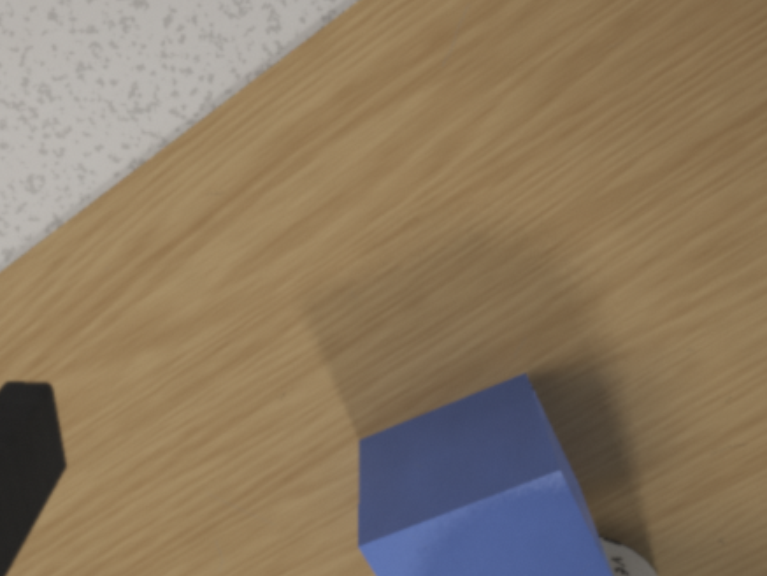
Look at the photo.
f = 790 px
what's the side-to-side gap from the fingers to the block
right: 0.018 m
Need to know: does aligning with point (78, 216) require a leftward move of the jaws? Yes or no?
yes
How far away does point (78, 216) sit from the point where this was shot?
0.238 m
